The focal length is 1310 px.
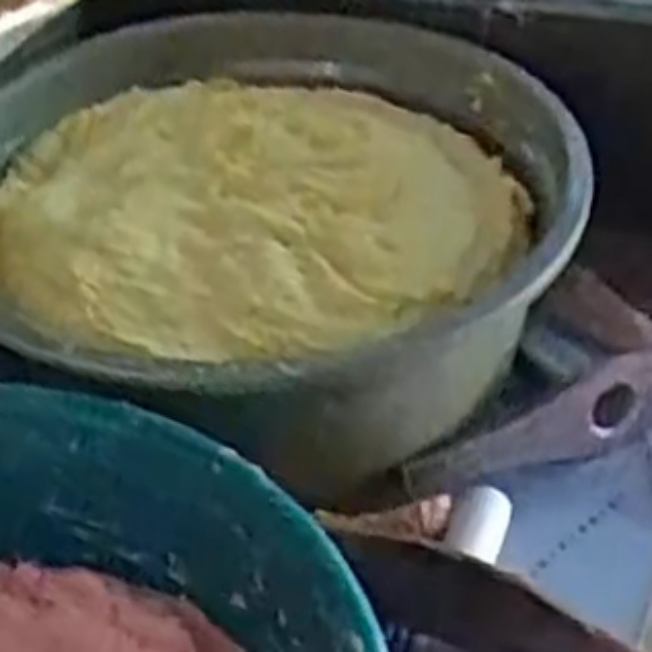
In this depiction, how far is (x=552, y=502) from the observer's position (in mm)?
813

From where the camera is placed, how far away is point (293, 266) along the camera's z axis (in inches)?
30.72

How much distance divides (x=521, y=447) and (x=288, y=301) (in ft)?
0.608

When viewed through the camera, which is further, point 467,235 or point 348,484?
point 467,235

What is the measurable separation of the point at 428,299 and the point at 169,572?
21.9 cm

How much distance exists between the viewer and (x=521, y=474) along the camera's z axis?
2.691 ft

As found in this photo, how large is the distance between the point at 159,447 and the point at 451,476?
0.718 ft

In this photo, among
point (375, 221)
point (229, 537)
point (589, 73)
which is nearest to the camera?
point (229, 537)

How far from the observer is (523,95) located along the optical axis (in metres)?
0.913

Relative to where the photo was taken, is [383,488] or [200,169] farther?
[200,169]

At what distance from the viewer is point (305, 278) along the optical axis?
77.0 cm

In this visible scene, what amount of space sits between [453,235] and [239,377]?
0.213 meters

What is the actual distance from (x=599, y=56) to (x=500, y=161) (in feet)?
0.343

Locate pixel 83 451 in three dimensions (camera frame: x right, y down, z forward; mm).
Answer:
(-126, 65, 674)

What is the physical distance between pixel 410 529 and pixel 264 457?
94mm

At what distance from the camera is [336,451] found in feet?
2.453

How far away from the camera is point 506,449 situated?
81.9 centimetres

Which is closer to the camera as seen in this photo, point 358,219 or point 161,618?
point 161,618

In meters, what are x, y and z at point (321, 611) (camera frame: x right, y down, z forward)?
(-0.002, 0.123, 0.560)

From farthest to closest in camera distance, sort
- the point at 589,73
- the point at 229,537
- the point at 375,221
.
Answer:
the point at 589,73, the point at 375,221, the point at 229,537

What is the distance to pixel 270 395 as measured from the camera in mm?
695

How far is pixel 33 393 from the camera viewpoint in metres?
0.658

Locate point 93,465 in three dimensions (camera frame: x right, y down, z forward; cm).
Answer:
(-12.1, 7.3, 67.7)
